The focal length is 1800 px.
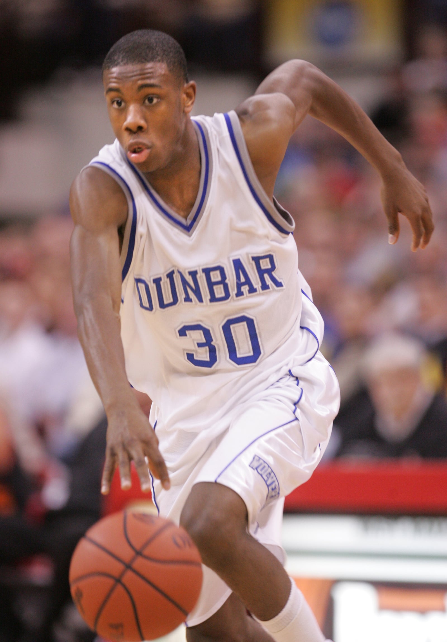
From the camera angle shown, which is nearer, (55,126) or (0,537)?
(0,537)

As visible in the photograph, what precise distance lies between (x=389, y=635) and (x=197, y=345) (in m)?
2.87

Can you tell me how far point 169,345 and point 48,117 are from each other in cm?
1931

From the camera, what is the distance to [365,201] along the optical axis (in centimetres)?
1755

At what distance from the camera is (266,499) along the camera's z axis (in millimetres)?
6234

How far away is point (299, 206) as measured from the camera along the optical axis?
18.2m

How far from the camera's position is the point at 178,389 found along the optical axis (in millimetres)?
7113

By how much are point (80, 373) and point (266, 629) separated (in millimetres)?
9028

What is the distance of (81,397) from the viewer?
1409 cm

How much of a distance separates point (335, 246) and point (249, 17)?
915 centimetres

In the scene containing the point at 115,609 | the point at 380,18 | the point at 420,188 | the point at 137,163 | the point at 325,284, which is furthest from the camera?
the point at 380,18

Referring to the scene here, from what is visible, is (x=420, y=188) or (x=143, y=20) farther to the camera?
(x=143, y=20)

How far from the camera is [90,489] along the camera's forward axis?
11.8m

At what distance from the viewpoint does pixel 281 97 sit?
23.3 ft

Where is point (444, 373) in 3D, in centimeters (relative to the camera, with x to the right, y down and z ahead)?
(160, 38, 1298)

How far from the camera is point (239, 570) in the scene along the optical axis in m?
5.87

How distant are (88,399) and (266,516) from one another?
727 centimetres

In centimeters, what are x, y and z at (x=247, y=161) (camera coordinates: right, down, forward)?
(9, -61, 686)

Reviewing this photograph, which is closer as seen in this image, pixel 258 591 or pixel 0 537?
pixel 258 591

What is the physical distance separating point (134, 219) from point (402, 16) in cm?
1789

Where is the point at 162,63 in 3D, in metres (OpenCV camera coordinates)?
(-0.22, -0.91, 6.38)

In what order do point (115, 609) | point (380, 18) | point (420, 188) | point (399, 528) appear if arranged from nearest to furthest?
point (115, 609)
point (420, 188)
point (399, 528)
point (380, 18)

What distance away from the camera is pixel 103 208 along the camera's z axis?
633 cm
